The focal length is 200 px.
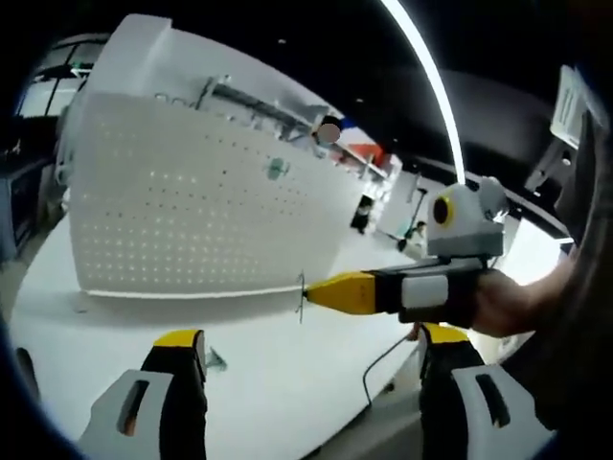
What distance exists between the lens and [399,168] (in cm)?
492.9

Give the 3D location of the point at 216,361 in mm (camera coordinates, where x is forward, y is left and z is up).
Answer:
(270, 157, -216)

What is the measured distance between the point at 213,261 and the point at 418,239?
3903 mm

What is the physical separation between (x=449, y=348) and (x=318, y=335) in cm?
41.5

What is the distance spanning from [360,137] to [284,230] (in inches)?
163.64

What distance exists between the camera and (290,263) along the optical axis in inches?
21.43

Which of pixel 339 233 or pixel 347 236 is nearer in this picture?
pixel 339 233

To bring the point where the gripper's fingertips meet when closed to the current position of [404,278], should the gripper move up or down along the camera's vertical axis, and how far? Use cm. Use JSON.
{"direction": "up", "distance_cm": 2.2}

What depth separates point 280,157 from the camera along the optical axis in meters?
0.39

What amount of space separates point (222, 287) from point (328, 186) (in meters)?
0.36

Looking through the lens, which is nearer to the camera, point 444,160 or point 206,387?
point 206,387

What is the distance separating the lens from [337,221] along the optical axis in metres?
0.60

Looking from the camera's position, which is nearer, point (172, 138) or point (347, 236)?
point (172, 138)

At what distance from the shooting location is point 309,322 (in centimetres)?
47.9

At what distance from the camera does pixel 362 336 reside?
48.3cm

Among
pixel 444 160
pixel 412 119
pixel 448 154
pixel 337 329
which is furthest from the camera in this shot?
pixel 444 160

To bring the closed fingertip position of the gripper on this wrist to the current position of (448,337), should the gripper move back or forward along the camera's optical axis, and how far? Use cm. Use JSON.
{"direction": "back", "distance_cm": 4.5}

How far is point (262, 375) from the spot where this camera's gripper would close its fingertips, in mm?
262

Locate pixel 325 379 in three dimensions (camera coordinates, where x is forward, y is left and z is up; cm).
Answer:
(31.7, -3.0, -27.6)

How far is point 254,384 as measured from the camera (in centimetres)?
25.8

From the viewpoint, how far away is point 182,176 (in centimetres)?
28.4

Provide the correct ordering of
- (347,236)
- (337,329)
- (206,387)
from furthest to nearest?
(347,236) > (337,329) > (206,387)

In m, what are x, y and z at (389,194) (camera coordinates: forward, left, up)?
(4.873, -2.041, 1.027)

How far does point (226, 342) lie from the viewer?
12.65 inches

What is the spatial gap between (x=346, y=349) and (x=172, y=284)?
16.25 inches

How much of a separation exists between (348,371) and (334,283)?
13.53 inches

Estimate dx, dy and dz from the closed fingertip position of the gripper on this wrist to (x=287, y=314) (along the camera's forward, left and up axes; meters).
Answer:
(0.353, 0.052, -0.150)
